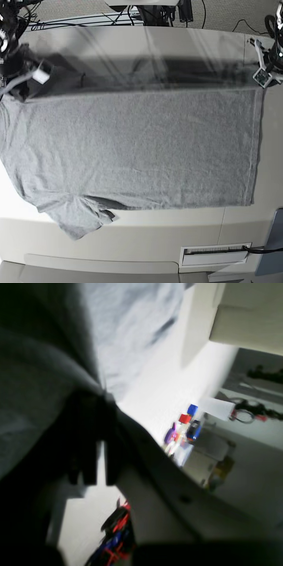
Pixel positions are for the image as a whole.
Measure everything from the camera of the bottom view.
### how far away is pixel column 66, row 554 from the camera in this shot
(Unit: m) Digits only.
0.44

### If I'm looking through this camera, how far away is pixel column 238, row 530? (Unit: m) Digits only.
0.05

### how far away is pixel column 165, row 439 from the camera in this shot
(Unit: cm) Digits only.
75

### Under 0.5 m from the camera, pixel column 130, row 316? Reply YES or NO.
YES.

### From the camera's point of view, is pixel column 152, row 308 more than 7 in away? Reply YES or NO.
YES.

